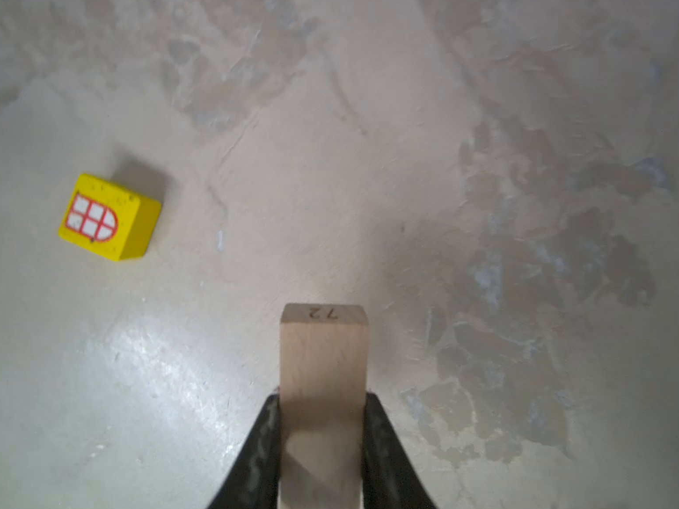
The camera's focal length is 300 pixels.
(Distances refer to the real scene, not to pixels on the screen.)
Q: distance between the point at (x=65, y=266) and the point at (x=537, y=327)? It's about 24.4cm.
i need the depth for the point at (x=658, y=401) It's about 17.2cm away.
Between the point at (x=472, y=198) and the point at (x=658, y=401), what's the distance? ~14.4cm
Need the farther of the point at (x=65, y=266) and the point at (x=627, y=319) from the camera. It's the point at (x=627, y=319).
I want to know how far the point at (x=537, y=327) is from the camera. Depth: 16.4cm.
Depth to the point at (x=306, y=122), please. Around 14.8cm.
What is the distance between the camera and the point at (x=241, y=57)? Close to 14.3cm.
So how far away from us is the point at (x=472, y=198) in this picture? 15.7cm or so.
